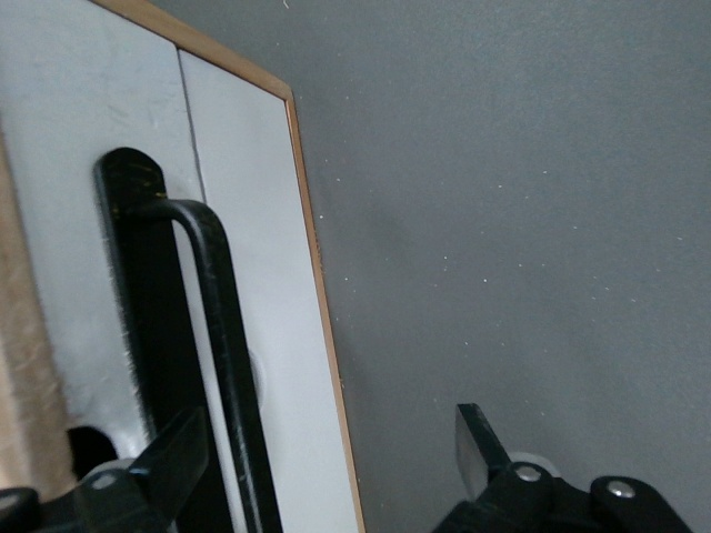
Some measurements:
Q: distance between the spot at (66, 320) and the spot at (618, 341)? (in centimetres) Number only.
27.7
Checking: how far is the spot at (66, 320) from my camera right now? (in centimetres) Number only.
12.9
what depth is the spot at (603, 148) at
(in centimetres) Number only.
24.6
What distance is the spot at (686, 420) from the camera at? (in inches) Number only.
9.9
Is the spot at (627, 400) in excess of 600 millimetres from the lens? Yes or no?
no
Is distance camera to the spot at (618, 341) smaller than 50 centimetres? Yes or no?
yes
